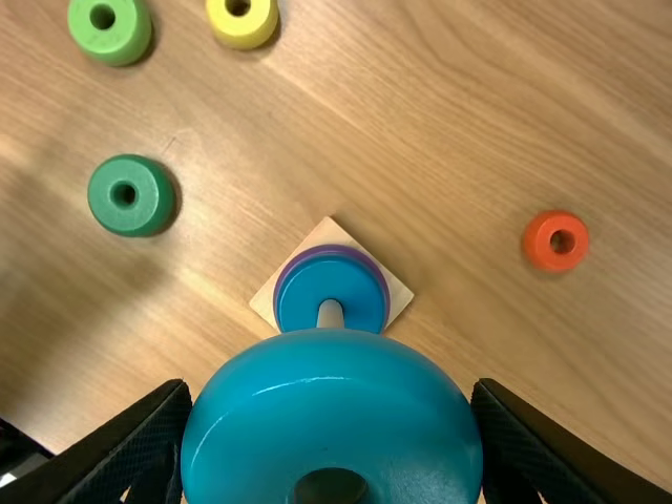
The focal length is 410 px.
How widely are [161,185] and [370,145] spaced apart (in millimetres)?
150

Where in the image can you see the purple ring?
(333, 249)

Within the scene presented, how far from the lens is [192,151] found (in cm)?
29.7

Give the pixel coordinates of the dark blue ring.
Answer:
(347, 281)

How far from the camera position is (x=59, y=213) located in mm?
303

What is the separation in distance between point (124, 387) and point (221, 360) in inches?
3.14

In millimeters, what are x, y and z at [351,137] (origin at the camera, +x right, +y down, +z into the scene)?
(16, -84, 294)

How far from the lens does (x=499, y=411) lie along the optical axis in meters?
0.073

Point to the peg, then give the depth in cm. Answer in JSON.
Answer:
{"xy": [329, 315], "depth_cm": 20.8}

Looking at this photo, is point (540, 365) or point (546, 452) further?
point (540, 365)

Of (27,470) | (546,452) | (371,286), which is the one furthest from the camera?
(27,470)

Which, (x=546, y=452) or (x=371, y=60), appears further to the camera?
(x=371, y=60)

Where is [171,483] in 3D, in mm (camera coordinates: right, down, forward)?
(-32, 46, 81)

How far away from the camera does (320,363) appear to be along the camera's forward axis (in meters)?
0.072

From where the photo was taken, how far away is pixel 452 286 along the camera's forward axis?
302mm

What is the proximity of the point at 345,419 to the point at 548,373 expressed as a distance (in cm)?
29.2

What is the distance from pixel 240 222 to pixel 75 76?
0.161m

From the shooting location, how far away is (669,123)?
0.945 feet

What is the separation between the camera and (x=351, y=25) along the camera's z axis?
287mm

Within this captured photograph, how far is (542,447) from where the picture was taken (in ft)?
0.202

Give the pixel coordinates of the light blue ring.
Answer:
(336,414)
